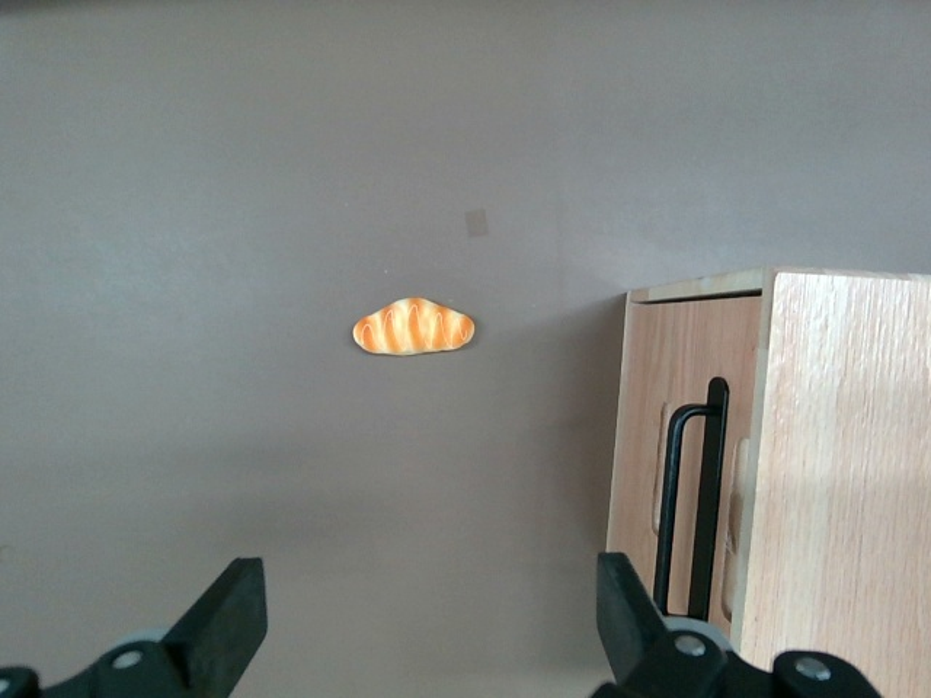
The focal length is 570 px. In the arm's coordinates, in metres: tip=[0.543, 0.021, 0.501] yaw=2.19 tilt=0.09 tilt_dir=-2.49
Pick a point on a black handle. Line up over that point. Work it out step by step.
Black handle: pixel (716, 410)
Where the gripper would land: (458, 367)
Error right in the image ≈ 0.187 m
Error up in the image ≈ -0.005 m
Image right, in the arm's axes = (cos(yaw), sin(yaw)) = (cos(2.19), sin(2.19)) = (-0.580, 0.814)
Image up, in the arm's axes = (-sin(yaw), cos(yaw)) = (-0.814, -0.580)
Move = error right * image right + error up * image up = 0.187 * (-0.580, 0.814) + (-0.005) * (-0.814, -0.580) = (-0.104, 0.155) m
Target = tip + move = (0.543, 0.021) + (-0.104, 0.155) = (0.439, 0.176) m
Distance to move = sqrt((-0.104)^2 + 0.155^2) = 0.187 m
Lined up before the move (within 0.02 m)? 0.187 >= 0.02, so no
